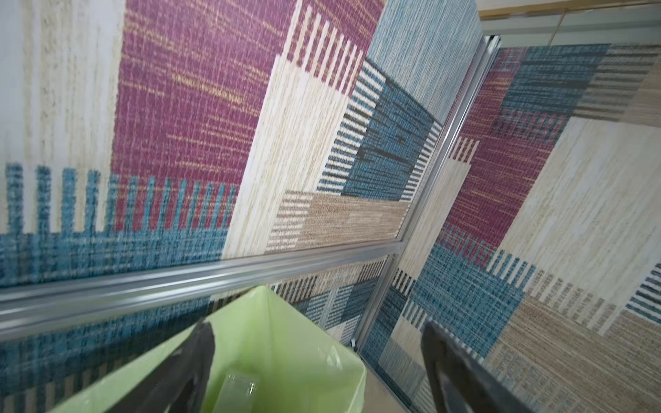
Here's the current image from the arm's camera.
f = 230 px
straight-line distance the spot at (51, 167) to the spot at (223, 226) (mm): 170
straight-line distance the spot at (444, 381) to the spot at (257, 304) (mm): 380
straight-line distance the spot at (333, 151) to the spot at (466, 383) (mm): 349
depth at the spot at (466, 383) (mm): 68
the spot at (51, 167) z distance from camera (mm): 192
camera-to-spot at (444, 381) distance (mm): 81
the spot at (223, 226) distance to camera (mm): 323
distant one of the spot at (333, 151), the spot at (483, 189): spot at (483, 189)
